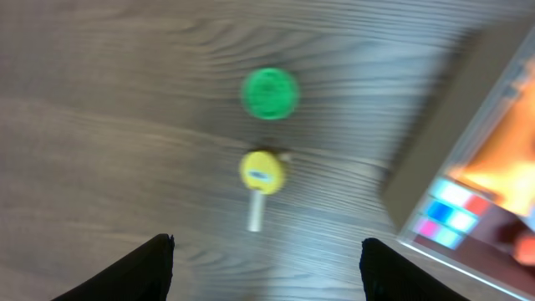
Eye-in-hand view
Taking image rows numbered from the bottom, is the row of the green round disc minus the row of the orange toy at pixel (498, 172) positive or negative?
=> Positive
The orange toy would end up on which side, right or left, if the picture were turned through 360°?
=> Right
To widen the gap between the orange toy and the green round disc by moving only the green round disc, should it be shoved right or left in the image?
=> Left
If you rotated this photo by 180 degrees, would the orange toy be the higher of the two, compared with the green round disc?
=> Yes
